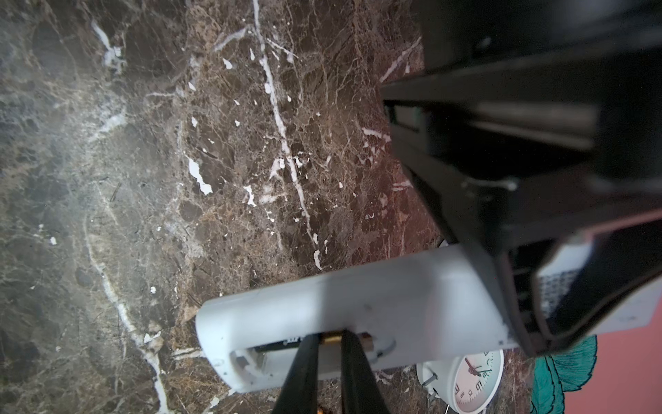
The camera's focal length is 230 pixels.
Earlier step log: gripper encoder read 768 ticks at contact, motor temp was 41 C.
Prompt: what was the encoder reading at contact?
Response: 768 ticks

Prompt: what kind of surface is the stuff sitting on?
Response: It's a dark brown marble-look surface with white veins.

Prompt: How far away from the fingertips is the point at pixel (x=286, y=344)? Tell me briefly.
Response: Approximately 0.016 m.

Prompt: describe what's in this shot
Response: Black gripper parts are around a long white object with an open slot, with a small white clock and a teal leaf-shaped item nearby on a dark marbled surface.

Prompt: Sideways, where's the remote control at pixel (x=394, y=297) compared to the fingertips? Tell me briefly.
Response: 0.024 m right, approximately.

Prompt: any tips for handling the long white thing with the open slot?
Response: Hold it steady, don't force the slot

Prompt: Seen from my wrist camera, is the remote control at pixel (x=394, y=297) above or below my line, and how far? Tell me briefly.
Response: That's 0.027 m up, gripper frame.

